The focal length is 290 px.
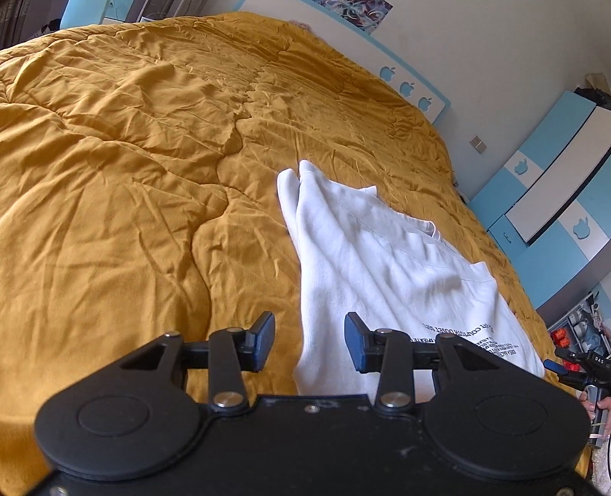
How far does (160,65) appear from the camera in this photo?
1.115 feet

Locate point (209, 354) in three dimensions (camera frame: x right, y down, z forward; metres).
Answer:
(-0.032, 0.033, 0.079)

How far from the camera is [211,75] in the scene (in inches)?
19.16

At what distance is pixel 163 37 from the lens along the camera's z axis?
49.3 centimetres

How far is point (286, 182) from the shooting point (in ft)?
0.978

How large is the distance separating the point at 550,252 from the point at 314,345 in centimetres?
196.0

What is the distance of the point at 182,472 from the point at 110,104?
0.313m

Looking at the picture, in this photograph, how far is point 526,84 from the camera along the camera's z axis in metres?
1.489

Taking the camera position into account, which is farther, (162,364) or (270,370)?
(270,370)

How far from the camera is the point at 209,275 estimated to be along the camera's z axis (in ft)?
0.604

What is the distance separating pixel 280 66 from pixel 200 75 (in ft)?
2.355

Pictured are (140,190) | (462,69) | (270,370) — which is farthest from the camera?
(462,69)

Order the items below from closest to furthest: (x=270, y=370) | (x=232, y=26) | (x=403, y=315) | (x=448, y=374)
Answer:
(x=448, y=374), (x=270, y=370), (x=403, y=315), (x=232, y=26)

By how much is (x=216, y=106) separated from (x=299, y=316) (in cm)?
31.4

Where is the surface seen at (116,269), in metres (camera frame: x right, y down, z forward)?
(-0.110, 0.013, 0.132)

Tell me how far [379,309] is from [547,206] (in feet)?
6.685

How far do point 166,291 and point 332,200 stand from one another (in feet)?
0.724

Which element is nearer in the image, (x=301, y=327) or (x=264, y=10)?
(x=301, y=327)

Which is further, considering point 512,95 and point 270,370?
point 512,95

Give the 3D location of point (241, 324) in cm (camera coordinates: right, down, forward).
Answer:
(-4.5, 4.9, 17.2)

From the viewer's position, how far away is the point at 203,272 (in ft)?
0.599

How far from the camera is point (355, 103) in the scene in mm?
1270

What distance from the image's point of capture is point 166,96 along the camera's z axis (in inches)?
11.24
